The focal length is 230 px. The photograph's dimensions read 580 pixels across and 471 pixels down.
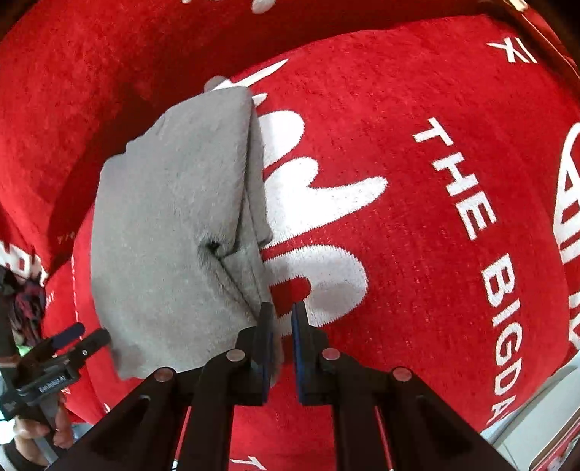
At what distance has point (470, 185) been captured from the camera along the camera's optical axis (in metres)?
0.13

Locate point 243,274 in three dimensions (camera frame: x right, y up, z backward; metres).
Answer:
(-0.030, -0.025, -0.147)

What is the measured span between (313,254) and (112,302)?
201 millimetres

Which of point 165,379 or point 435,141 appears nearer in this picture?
point 165,379

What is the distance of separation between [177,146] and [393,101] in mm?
195

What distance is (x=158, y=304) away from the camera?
0.16 metres

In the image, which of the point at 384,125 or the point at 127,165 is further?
the point at 127,165

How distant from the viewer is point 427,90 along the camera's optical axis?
154 millimetres

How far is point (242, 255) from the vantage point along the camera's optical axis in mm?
150

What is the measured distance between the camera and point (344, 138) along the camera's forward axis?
0.17m

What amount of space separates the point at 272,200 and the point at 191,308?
100 millimetres

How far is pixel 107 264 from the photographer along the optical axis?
18.2 cm

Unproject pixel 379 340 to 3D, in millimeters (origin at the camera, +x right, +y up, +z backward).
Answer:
(60, -69, -135)

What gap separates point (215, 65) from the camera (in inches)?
8.63

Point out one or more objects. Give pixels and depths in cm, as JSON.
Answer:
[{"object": "garment", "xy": [172, 227], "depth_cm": 16.2}]

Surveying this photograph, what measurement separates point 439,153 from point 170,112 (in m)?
0.26

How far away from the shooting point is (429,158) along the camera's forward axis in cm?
14.3

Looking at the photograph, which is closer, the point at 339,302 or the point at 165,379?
the point at 165,379
